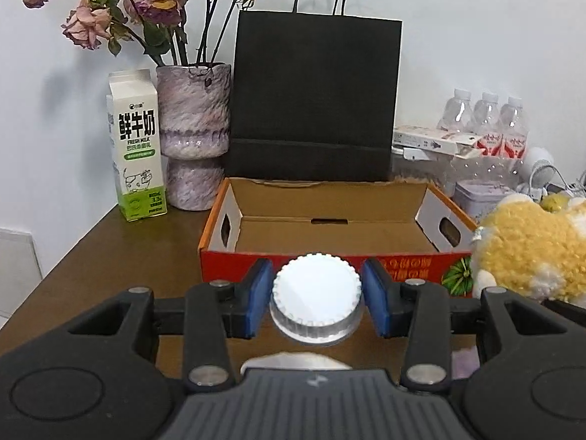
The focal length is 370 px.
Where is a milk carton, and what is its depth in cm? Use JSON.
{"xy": [133, 118], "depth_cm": 50.3}
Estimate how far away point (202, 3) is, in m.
0.60
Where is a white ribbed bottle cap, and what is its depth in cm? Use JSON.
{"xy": [316, 308], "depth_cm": 12.5}
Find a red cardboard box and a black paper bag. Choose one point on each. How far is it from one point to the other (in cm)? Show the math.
Red cardboard box: pixel (410, 226), depth ~ 59.6 cm
Black paper bag: pixel (316, 80), depth ~ 54.9 cm
Offset across the image ~ 27.5 cm
Depth offset = 59.6 - 54.9 = 4.7 cm
Total distance = sqrt(offset across the image**2 + depth offset**2) = sqrt(27.5**2 + 4.7**2) = 27.9 cm
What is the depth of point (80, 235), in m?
0.73
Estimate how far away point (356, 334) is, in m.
0.35
